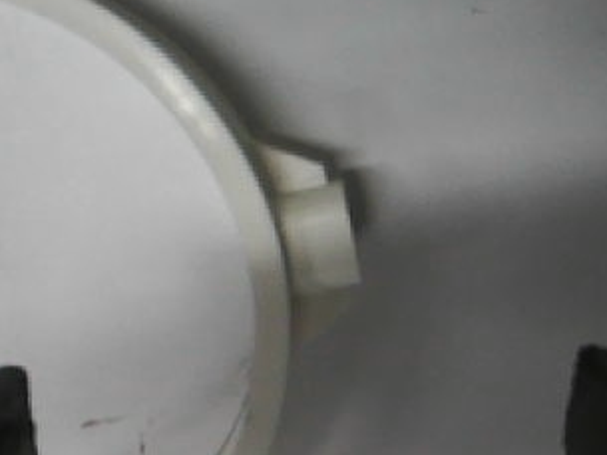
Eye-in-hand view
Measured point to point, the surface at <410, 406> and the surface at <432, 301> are 22 millimetres apart.
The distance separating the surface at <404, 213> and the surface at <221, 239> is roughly 37 millimetres.
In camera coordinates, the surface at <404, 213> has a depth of 193 millimetres.
